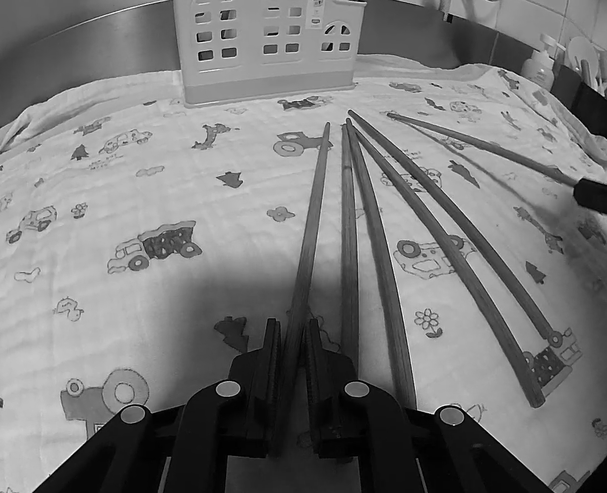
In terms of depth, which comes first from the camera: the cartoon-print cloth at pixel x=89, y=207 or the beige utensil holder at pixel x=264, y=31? cartoon-print cloth
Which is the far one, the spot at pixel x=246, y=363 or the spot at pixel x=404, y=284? spot at pixel x=404, y=284
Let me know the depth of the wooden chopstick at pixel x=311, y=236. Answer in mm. 165
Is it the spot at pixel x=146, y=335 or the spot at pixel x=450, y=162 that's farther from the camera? spot at pixel x=450, y=162
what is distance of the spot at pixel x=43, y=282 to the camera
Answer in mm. 130
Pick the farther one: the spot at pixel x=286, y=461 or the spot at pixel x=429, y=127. spot at pixel x=429, y=127
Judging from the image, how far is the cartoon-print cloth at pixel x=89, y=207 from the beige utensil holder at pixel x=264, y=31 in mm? 214
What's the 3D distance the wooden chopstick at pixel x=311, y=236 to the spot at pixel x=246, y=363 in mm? 87
